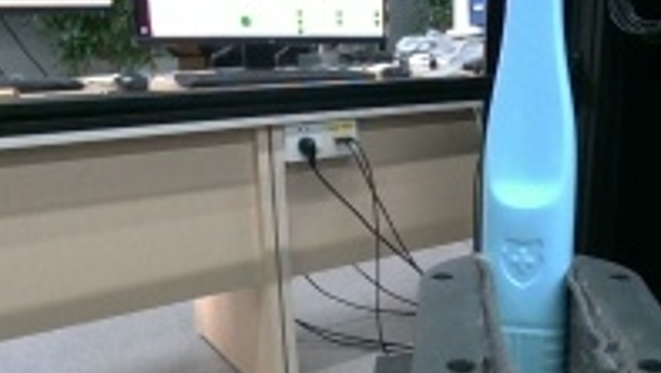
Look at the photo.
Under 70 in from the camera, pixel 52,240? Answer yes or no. Yes
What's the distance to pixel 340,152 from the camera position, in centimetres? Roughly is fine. 158
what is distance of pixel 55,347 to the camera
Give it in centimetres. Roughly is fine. 217
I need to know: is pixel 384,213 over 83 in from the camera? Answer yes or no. No
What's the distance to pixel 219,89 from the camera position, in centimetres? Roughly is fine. 113
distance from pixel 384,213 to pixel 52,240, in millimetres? 667
